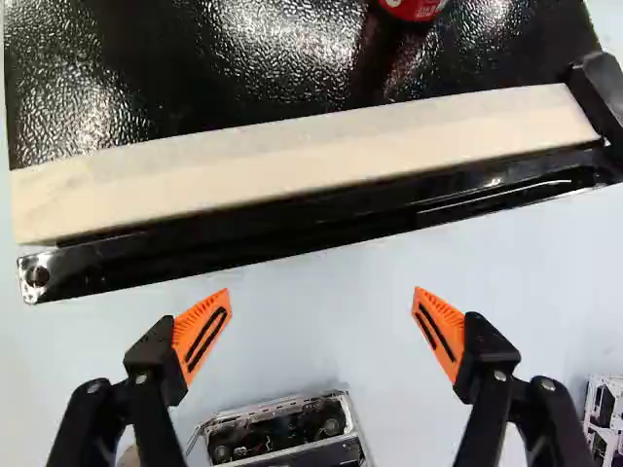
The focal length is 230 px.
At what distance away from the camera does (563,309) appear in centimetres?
107.0

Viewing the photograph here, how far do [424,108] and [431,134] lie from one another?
0.020 m

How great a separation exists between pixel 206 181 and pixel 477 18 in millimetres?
248

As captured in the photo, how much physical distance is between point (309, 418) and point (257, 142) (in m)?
0.988

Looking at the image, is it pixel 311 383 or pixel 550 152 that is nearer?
pixel 550 152

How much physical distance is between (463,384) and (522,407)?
24 millimetres

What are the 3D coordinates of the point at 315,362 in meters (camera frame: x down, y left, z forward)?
(0.475, 0.019, 0.935)

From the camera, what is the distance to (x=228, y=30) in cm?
16.9

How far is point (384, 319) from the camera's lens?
974mm

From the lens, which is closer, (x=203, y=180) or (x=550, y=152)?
(x=203, y=180)

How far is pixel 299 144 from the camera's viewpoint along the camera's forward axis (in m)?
0.160

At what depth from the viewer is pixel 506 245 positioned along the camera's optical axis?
1.057 meters

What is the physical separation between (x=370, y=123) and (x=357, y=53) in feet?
0.203

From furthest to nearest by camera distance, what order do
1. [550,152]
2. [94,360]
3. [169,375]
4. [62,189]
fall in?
[94,360] → [550,152] → [62,189] → [169,375]

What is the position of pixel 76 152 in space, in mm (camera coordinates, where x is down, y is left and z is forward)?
(-62, 165, 152)

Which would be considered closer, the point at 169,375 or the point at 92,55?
the point at 169,375

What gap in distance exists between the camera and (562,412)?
0.289ft

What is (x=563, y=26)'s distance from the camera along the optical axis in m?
0.184

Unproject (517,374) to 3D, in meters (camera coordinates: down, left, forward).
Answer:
(0.588, -0.891, 1.034)

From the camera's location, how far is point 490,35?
0.588 ft

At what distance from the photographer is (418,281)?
1.003 meters

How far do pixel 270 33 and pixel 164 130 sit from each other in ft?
0.353

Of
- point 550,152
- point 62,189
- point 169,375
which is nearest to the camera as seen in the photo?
point 169,375
